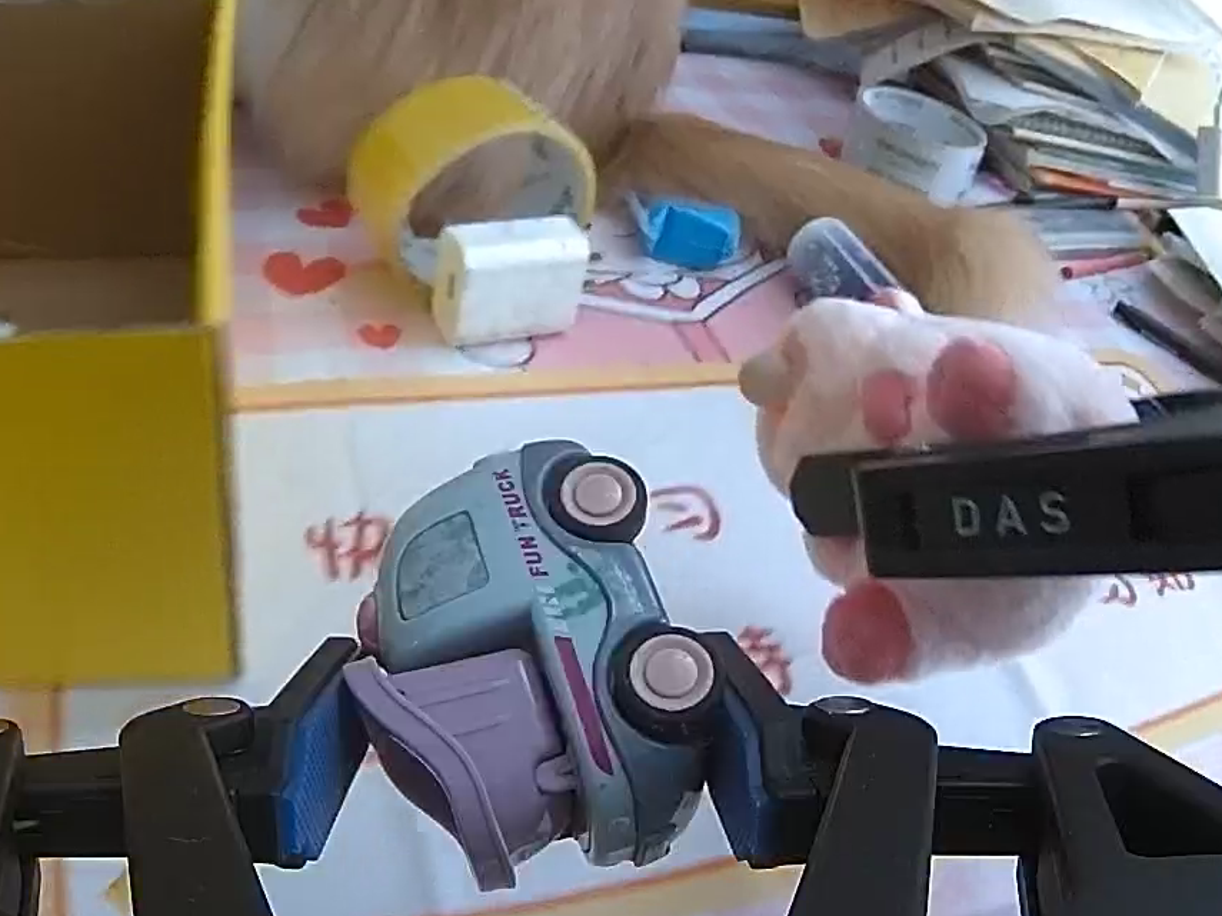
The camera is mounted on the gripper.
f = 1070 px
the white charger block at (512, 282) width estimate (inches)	2.2
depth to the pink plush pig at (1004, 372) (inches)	7.9
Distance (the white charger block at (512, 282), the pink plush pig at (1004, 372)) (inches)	8.6
